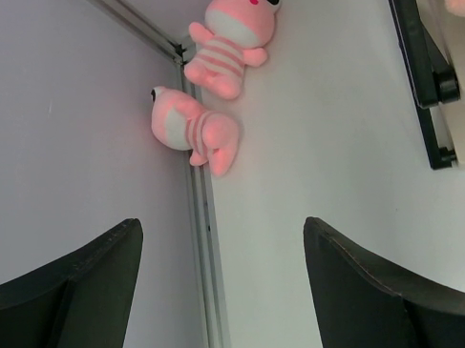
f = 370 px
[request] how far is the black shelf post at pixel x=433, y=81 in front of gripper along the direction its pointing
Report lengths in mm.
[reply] 148 mm
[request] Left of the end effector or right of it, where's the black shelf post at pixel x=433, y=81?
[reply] right
